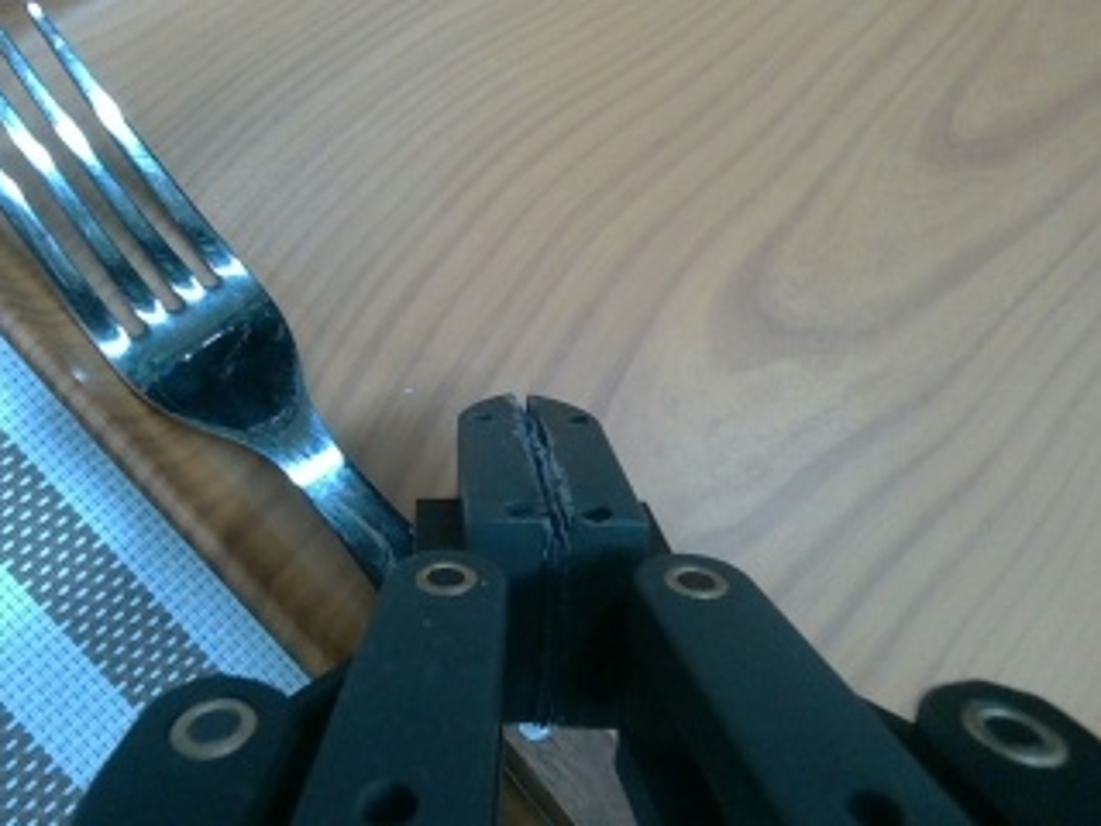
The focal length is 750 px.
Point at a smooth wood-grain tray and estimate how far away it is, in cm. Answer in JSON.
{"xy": [789, 228], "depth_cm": 15.0}
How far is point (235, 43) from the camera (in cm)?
12.5
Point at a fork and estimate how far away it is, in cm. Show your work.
Pixel: (208, 359)
Edge pixels: (103, 349), (230, 248)
Apparent size = √((230 − 103)² + (349 − 248)²) = 162 px
Real size ≈ 2.4 cm
Depth = focal length × real size / apparent size = 750 × 2.4 / 162 = 11.1 cm
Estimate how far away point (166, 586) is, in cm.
10.6
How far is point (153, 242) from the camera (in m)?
0.11
